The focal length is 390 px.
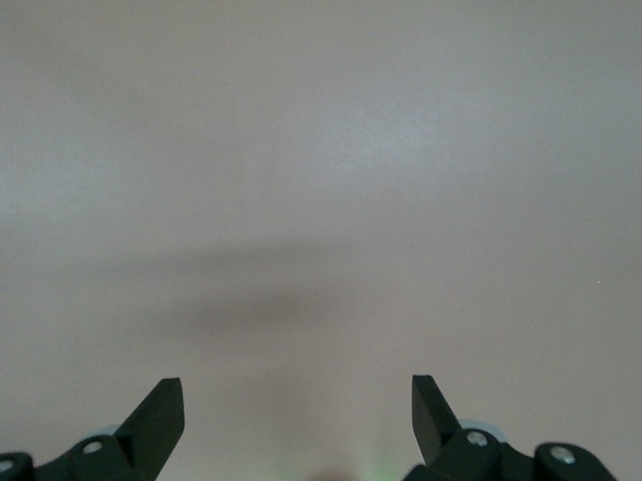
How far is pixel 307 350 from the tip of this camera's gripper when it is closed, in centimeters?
52.8

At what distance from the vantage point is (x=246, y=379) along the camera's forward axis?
687mm

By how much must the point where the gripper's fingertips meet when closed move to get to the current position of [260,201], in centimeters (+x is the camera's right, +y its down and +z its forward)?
(-9.3, -12.6, 47.4)

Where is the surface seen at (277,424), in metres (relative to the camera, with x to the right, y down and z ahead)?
(-0.084, 0.330, 0.699)

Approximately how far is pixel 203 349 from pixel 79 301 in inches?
9.10

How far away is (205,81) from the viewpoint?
0.611 m

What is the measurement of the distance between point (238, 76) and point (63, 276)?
45.3 centimetres

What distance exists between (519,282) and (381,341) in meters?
0.251

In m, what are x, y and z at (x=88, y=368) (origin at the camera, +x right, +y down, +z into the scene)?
(-0.423, 0.228, 0.692)

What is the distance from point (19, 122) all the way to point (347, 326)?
63.8cm

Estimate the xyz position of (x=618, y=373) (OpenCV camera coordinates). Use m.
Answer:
(0.510, 0.227, 0.665)

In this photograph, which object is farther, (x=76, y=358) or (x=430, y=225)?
(x=76, y=358)

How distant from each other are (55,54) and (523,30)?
2.395 ft

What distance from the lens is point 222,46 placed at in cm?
60.2

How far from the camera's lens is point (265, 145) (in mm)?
624

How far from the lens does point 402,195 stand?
2.067ft

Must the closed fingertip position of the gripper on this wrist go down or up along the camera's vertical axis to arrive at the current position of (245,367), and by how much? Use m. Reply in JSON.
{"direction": "down", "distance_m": 0.161}

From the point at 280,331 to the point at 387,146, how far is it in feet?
1.173

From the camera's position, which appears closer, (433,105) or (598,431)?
(433,105)

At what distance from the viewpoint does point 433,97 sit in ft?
1.984

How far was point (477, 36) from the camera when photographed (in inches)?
23.15

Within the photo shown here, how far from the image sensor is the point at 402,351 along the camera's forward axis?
26.39 inches

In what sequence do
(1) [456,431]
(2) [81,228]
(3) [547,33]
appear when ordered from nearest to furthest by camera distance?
(1) [456,431], (3) [547,33], (2) [81,228]

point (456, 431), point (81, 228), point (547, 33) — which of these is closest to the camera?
point (456, 431)

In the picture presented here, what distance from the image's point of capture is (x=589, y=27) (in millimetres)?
581

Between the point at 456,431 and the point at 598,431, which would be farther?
the point at 598,431

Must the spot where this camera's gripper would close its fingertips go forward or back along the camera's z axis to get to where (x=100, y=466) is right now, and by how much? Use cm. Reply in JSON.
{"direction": "back", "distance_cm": 6.7}
